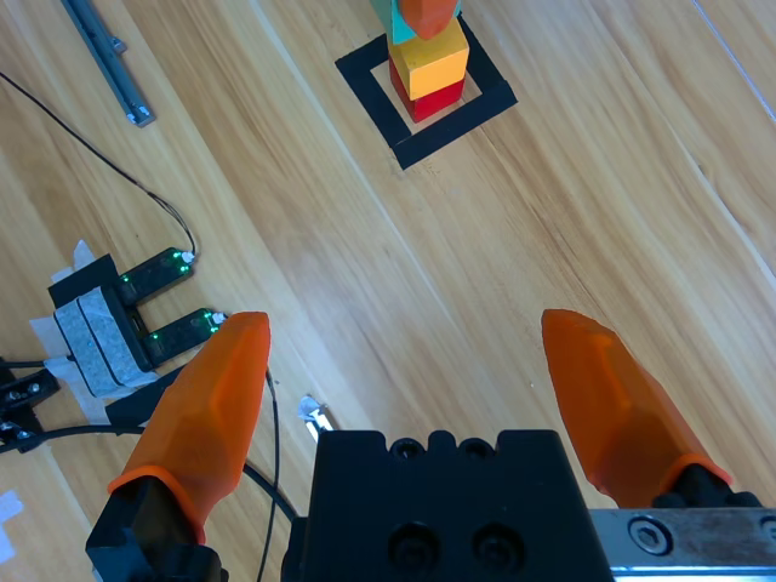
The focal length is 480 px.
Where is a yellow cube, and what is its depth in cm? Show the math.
Pixel: (429, 66)
Endpoints: (399, 72), (467, 45)
Span in pixels = √((467 - 399)² + (72 - 45)²) = 73 px
Physical span ≈ 4.4 cm
Depth = focal length · physical span / span in pixels = 480 · 4.4 / 73 = 28.9 cm
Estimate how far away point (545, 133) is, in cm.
35.8
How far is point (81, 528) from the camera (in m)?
0.36
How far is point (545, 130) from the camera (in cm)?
35.8
